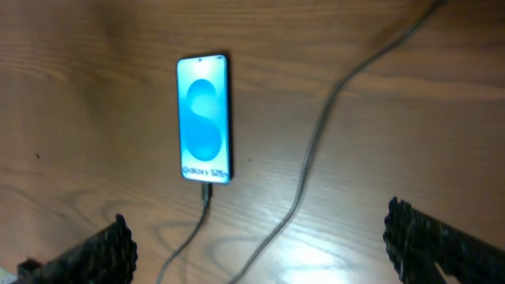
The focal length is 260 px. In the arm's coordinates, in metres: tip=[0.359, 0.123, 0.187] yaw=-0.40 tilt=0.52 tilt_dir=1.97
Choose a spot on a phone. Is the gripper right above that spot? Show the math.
Phone: pixel (203, 97)
Spot straight below the gripper: (321, 160)
Error right in the picture ~ -0.141 m
Error up in the picture ~ 0.072 m
Picture right, in the arm's axes = (cos(yaw), sin(yaw)) = (cos(-0.40), sin(-0.40)) = (0.921, -0.389)
Picture up, in the arm's axes = (-sin(yaw), cos(yaw)) = (0.389, 0.921)
Move = error right * picture right + error up * picture up = -0.141 * (0.921, -0.389) + 0.072 * (0.389, 0.921) = (-0.102, 0.121) m
Goal = tip + move = (0.359, 0.123) + (-0.102, 0.121) = (0.257, 0.244) m
Length of the move = sqrt((-0.102)**2 + 0.121**2) = 0.158 m
Lined up (within 0.02 m)? 0.158 >= 0.02, so no
